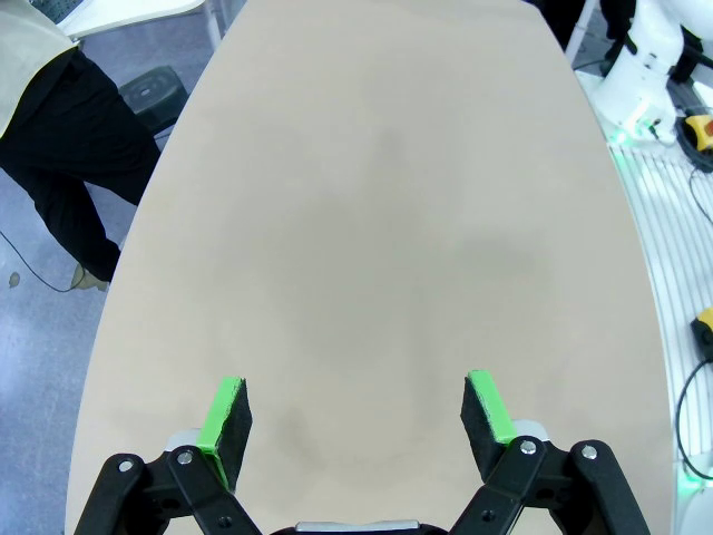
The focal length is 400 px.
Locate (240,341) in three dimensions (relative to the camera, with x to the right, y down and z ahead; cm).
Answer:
(-10.4, 6.0, 35.4)

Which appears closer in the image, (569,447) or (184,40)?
(569,447)

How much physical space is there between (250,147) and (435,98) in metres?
0.252

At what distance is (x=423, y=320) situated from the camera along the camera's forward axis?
1.190ft

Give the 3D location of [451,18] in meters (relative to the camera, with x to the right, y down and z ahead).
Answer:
(0.175, -0.463, 0.612)

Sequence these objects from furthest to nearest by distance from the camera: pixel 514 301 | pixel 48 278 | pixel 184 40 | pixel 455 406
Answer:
pixel 184 40 → pixel 48 278 → pixel 514 301 → pixel 455 406

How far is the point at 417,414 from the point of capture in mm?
325

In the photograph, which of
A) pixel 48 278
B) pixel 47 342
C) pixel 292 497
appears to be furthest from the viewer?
pixel 48 278

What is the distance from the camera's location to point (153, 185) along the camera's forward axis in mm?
438

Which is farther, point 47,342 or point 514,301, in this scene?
point 47,342

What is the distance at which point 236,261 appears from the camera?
39.0 cm

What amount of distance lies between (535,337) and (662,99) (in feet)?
2.164

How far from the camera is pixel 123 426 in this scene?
315 millimetres

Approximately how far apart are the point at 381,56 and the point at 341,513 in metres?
0.584

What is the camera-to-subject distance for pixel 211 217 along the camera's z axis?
41.4cm

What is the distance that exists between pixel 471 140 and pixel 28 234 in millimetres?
1980

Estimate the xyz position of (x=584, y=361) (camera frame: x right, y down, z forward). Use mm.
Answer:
(222, 83, 341)

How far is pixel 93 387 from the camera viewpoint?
0.330 m

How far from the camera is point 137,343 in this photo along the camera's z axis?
0.351 metres

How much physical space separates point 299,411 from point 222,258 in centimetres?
17.1

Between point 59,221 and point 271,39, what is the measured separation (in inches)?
31.47

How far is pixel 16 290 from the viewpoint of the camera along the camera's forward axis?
134.9 centimetres

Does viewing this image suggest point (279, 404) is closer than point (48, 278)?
Yes
